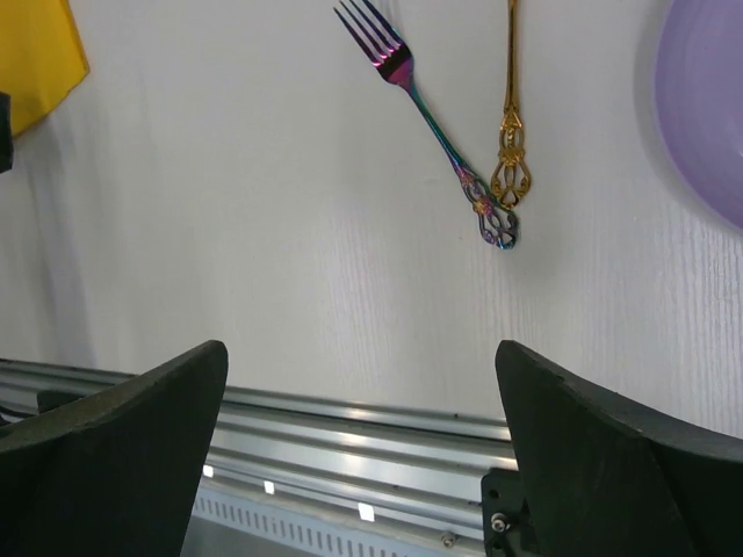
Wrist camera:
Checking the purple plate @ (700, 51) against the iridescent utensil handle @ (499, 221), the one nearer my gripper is the iridescent utensil handle.
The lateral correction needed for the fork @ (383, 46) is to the right.
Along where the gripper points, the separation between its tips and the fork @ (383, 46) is 24.8 cm.
